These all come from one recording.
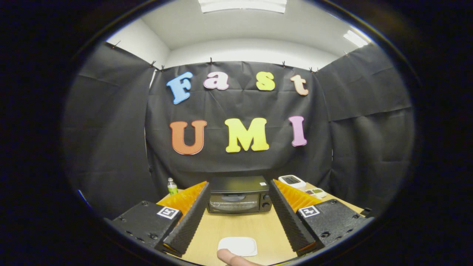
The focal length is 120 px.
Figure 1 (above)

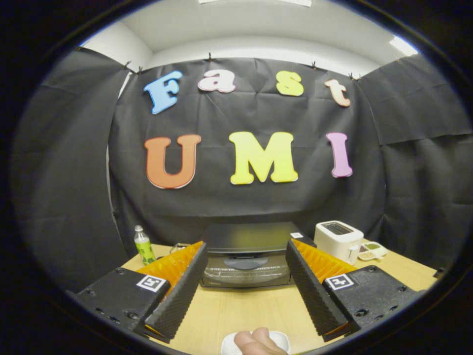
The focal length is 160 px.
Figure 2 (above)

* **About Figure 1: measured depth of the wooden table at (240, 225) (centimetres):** 43.1
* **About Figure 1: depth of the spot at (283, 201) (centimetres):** 8.9
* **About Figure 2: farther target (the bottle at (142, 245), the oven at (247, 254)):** bottle
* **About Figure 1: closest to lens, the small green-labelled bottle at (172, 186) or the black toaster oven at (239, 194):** black toaster oven
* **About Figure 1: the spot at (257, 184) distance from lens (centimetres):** 57.9
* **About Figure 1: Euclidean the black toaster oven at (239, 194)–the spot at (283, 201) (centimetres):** 46.6
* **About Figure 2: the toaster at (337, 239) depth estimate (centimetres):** 39.8
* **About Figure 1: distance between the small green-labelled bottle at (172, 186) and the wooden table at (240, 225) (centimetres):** 45.9
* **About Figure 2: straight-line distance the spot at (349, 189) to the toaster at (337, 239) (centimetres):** 53.8
